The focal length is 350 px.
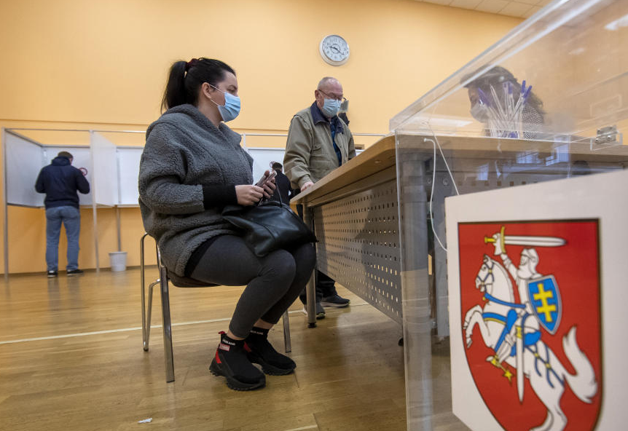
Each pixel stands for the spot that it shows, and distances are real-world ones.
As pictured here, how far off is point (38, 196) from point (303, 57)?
3.54 meters

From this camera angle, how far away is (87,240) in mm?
4150

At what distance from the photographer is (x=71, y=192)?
12.2ft

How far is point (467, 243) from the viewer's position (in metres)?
0.34

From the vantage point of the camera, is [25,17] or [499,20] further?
[499,20]

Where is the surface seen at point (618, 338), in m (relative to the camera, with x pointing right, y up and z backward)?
(0.20, -0.08, -0.22)

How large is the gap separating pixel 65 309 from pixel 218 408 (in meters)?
1.74

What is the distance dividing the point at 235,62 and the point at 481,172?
4609 mm

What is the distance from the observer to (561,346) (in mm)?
248

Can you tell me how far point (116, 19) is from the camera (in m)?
4.13

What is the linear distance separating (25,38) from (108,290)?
323 cm

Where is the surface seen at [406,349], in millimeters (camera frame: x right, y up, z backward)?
(126, -181, -467)

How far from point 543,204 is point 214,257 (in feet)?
2.80

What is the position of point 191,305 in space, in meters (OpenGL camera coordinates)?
(-0.75, -0.55, -2.15)

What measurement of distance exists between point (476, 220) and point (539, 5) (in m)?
6.59

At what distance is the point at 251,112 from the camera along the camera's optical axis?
4380 millimetres

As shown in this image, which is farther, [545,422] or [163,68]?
[163,68]

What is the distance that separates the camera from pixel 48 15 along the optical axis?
3995 mm

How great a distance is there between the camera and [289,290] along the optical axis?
113 cm

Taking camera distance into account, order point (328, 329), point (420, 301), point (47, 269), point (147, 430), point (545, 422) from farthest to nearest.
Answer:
point (47, 269), point (328, 329), point (147, 430), point (420, 301), point (545, 422)

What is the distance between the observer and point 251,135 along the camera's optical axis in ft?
14.4

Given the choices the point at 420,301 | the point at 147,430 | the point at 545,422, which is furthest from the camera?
the point at 147,430

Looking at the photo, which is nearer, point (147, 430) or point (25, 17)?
point (147, 430)
